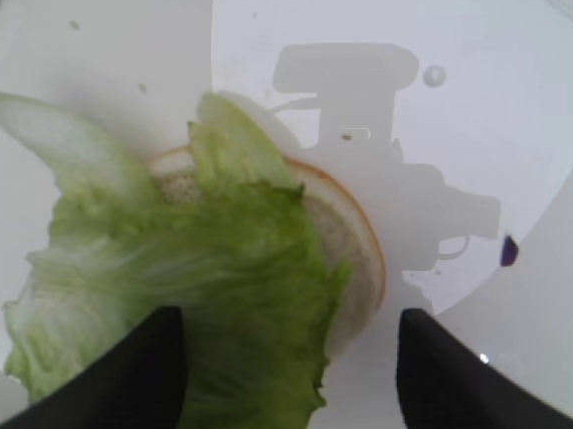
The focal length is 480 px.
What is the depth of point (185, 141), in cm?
14.9
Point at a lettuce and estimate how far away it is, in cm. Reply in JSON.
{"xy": [233, 256], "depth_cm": 12.3}
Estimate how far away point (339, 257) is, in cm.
13.8
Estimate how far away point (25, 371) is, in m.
0.131
